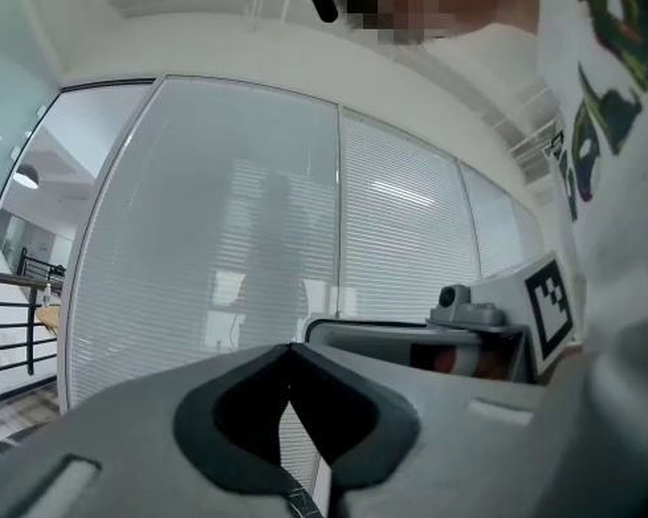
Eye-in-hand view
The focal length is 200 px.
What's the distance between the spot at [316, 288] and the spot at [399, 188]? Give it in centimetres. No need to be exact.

78 cm

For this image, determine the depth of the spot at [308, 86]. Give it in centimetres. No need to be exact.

102 cm

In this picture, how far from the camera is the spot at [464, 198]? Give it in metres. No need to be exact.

1.41 m

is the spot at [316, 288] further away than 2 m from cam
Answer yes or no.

No

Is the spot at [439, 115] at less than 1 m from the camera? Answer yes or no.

No

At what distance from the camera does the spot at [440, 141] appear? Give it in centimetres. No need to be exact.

142 cm

